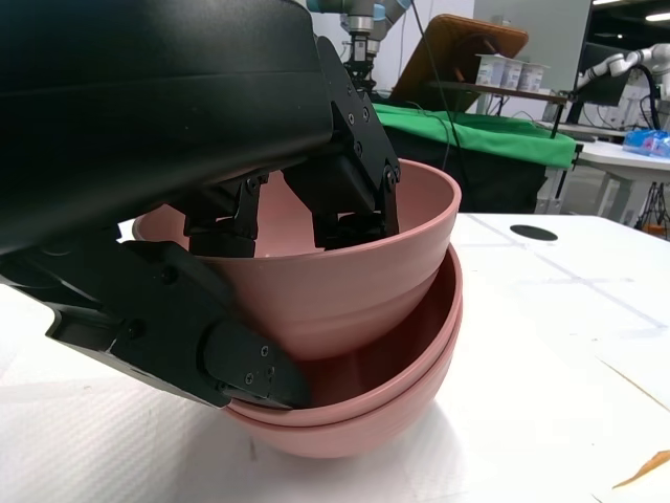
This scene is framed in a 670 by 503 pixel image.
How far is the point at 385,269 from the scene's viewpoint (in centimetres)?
11.7

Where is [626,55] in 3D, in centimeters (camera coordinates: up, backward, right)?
(99.5, -207.8, 144.6)

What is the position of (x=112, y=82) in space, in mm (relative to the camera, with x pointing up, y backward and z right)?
(23, -56, -31)

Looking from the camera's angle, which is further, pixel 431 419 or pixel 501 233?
pixel 501 233

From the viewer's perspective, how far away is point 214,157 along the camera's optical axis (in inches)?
2.68

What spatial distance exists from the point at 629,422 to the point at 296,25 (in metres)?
0.249

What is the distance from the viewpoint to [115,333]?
0.076 m

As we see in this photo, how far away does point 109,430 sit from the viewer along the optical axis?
7.08 inches

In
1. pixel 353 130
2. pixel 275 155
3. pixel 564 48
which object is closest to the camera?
pixel 275 155

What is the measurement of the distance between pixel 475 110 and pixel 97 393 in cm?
116.3

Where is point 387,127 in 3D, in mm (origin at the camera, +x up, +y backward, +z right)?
(241, -803, 91)

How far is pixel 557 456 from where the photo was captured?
191 mm

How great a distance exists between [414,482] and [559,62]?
1.359 metres

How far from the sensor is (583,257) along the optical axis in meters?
0.468

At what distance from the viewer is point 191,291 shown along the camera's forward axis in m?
0.090

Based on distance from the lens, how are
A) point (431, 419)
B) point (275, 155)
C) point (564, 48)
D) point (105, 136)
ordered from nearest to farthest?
point (105, 136) < point (275, 155) < point (431, 419) < point (564, 48)

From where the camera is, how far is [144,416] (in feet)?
0.620

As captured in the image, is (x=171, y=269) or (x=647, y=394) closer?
(x=171, y=269)

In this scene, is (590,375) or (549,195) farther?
(549,195)

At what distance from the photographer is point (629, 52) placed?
2095 millimetres

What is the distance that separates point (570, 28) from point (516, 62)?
451 millimetres

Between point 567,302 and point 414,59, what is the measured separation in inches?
34.40

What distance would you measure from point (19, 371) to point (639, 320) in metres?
0.424
